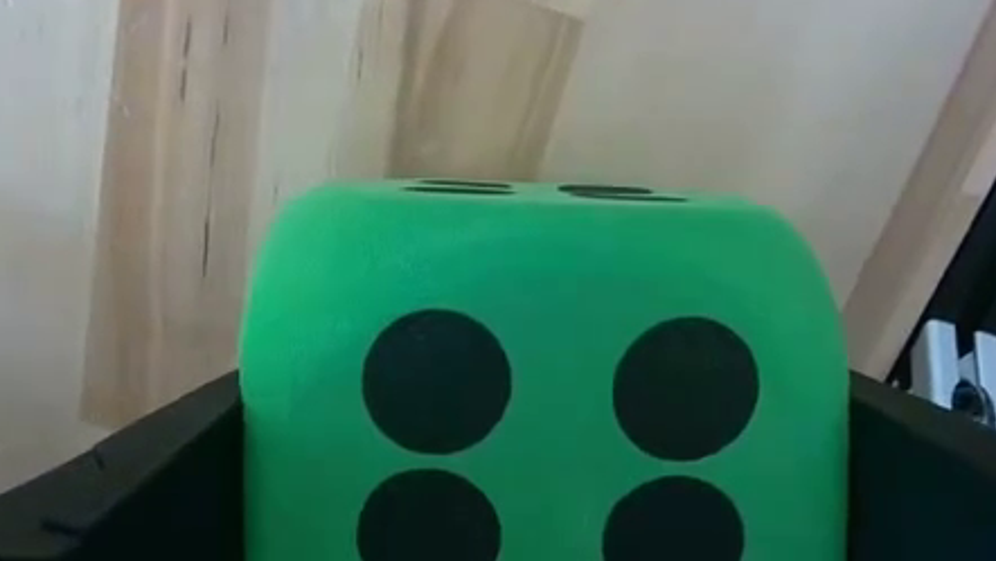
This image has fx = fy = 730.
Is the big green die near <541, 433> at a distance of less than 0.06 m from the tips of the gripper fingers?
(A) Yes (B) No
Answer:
A
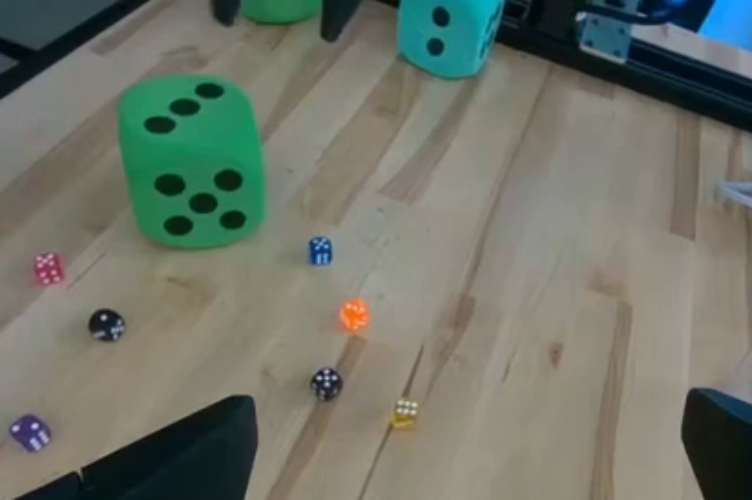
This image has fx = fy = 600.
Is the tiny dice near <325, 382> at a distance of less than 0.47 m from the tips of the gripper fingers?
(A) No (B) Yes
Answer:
B
